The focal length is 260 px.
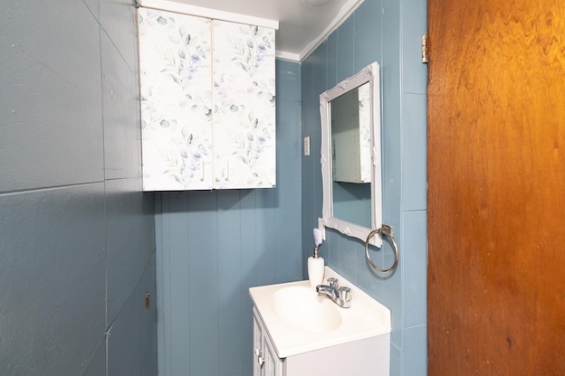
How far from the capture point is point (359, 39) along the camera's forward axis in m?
1.13

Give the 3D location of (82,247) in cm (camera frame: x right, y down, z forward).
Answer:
(-45, 13, 59)

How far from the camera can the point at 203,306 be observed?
5.35 feet

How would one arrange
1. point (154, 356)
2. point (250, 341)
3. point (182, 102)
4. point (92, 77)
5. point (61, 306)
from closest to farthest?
point (61, 306), point (92, 77), point (182, 102), point (154, 356), point (250, 341)

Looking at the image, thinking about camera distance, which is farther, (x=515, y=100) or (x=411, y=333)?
(x=411, y=333)

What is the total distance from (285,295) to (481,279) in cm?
85

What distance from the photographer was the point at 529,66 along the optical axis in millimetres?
644

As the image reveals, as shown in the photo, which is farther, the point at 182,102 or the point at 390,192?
the point at 182,102

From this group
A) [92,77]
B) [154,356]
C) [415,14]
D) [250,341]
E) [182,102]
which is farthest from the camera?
[250,341]

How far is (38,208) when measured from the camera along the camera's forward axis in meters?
0.43

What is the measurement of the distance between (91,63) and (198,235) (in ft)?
3.76

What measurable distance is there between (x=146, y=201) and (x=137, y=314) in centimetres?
51

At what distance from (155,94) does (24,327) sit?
1.01 meters

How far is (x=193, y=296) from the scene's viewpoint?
5.28 feet

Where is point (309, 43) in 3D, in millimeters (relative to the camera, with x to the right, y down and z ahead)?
(164, -894, 1597)

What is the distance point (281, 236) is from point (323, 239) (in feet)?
1.30

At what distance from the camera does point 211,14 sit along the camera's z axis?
1228mm

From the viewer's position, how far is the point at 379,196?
1.03 meters

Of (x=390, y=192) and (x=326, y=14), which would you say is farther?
(x=326, y=14)

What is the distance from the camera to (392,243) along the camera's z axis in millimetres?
973

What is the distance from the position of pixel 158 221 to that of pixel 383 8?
1.54 meters

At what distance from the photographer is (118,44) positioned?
0.87 meters

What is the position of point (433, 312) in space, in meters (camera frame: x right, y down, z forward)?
(0.55, 0.45, 0.95)
